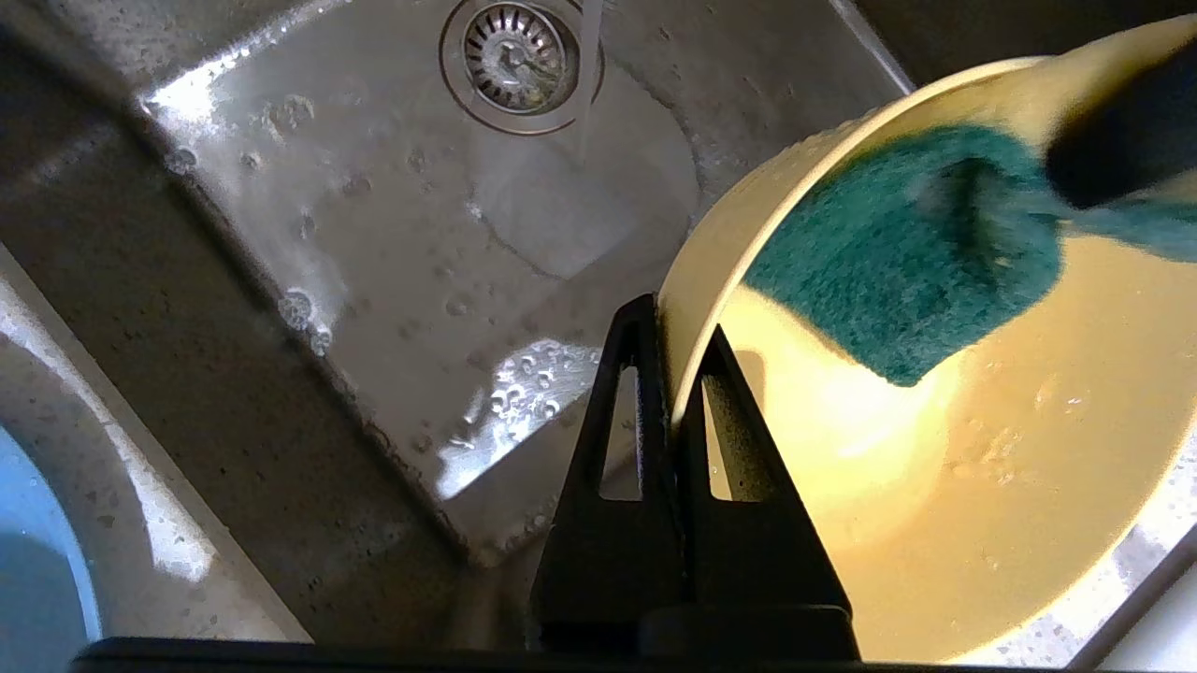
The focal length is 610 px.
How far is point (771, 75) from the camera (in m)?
0.455
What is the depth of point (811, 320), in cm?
16.2
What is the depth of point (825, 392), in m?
0.168
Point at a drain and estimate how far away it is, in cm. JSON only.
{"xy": [509, 43], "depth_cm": 42.8}
